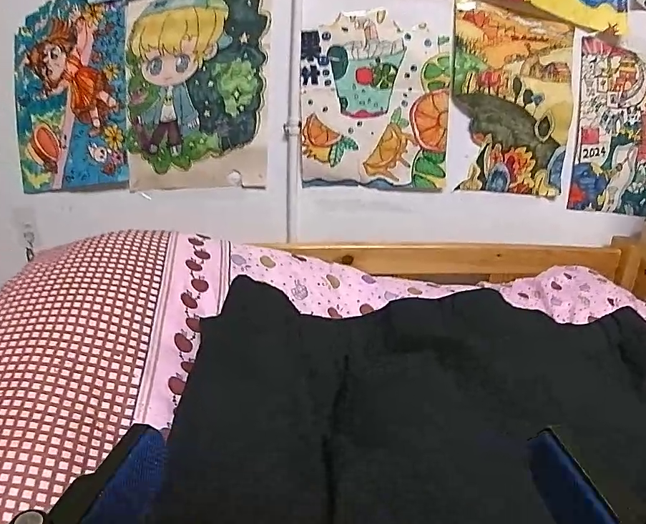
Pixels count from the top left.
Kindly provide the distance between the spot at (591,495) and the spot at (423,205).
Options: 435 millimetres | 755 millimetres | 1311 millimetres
755 millimetres
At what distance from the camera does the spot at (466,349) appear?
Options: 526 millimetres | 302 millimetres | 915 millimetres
302 millimetres
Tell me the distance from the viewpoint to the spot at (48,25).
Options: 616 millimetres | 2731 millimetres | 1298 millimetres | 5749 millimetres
616 millimetres
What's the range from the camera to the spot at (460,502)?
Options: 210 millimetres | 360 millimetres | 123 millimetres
210 millimetres
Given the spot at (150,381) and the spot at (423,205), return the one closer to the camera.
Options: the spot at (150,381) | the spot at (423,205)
the spot at (150,381)
